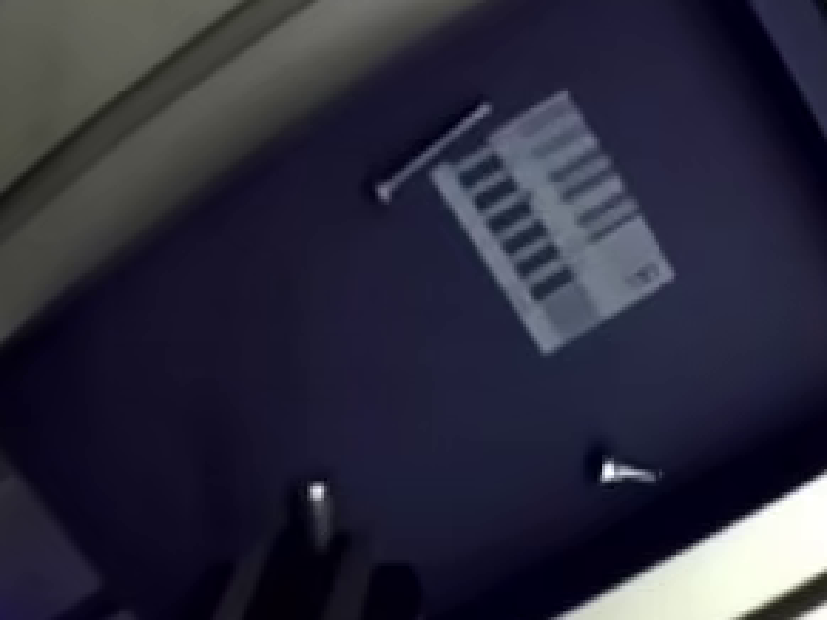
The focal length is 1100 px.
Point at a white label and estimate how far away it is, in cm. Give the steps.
Position in the image: (538, 197)
Edges: (498, 131), (610, 316)
Apparent span = sqrt((610 - 498)^2 + (316 - 131)^2) = 216 px
Actual span ≈ 4.9 cm
Distance from the camera = focal length * actual span / apparent span = 1100 * 4.9 / 216 = 25.0 cm
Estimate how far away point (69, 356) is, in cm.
25.0
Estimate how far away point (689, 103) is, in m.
0.228
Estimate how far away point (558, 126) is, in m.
0.231
